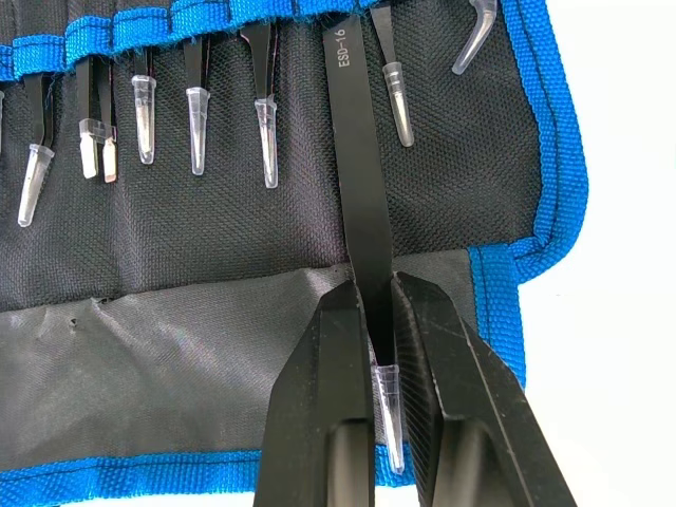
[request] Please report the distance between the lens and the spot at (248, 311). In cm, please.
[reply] 11.1
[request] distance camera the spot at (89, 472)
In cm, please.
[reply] 11.1
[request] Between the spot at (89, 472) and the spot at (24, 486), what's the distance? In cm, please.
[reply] 1.8
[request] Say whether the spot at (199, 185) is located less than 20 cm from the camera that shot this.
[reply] yes
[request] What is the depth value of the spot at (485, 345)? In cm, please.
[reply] 6.9
